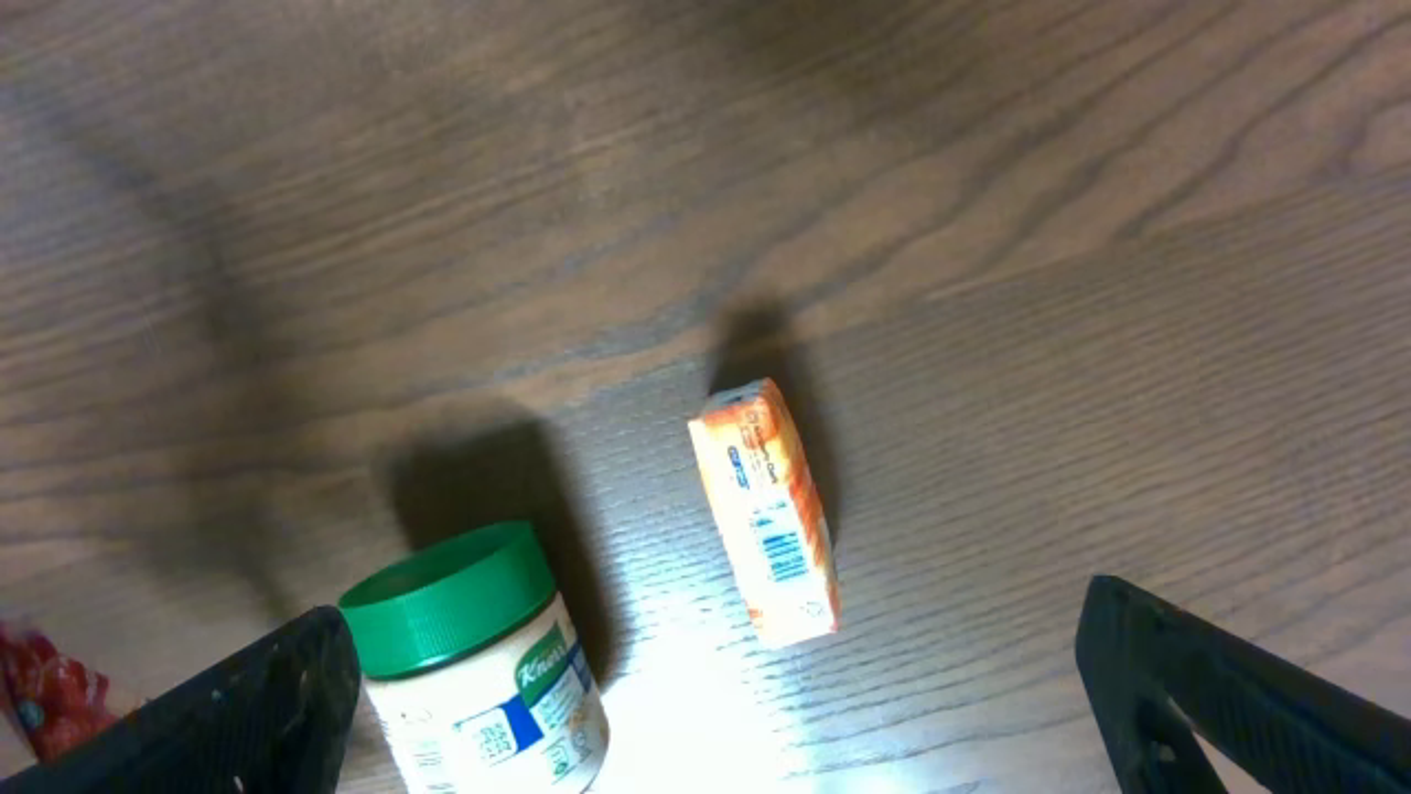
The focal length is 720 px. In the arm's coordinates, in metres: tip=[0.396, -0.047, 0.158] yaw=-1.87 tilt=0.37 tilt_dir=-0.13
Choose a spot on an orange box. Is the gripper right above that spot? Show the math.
Orange box: pixel (761, 492)
Spot straight below the gripper: (724, 487)
Error right in the image: about 0.011 m
Error up in the image: about -0.002 m
Image right, in the arm's axes = (cos(yaw), sin(yaw)) = (cos(-1.87), sin(-1.87)) = (-0.295, -0.956)
Image up, in the arm's axes = (-sin(yaw), cos(yaw)) = (0.956, -0.295)
Move = error right * image right + error up * image up = 0.011 * (-0.295, -0.956) + (-0.002) * (0.956, -0.295) = (-0.005, -0.010) m
New position = tip + move = (0.396, -0.047) + (-0.005, -0.010) = (0.391, -0.057) m
Length of the move = sqrt((-0.005)^2 + (-0.010)^2) = 0.011 m
Lined up (within 0.02 m)? 0.011 < 0.02, so yes
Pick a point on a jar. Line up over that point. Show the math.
Jar: pixel (481, 691)
Spot straight below the gripper: (724, 487)
Error right in the image: about -0.070 m
Error up in the image: about -0.060 m
Image right, in the arm's axes = (cos(yaw), sin(yaw)) = (cos(-1.87), sin(-1.87)) = (-0.295, -0.956)
Image up, in the arm's axes = (-sin(yaw), cos(yaw)) = (0.956, -0.295)
Move = error right * image right + error up * image up = -0.070 * (-0.295, -0.956) + (-0.060) * (0.956, -0.295) = (-0.037, 0.085) m
New position = tip + move = (0.396, -0.047) + (-0.037, 0.085) = (0.359, 0.038) m
Length of the move = sqrt((-0.037)^2 + 0.085^2) = 0.093 m
Lined up already (within 0.02 m)? 0.093 >= 0.02, so no
